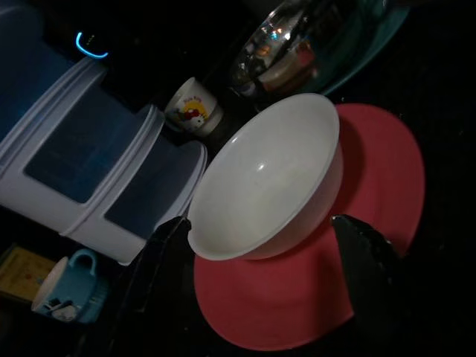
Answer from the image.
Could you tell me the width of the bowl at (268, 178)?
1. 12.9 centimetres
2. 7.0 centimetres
1.
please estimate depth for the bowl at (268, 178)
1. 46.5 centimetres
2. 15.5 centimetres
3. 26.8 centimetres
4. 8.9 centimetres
3.
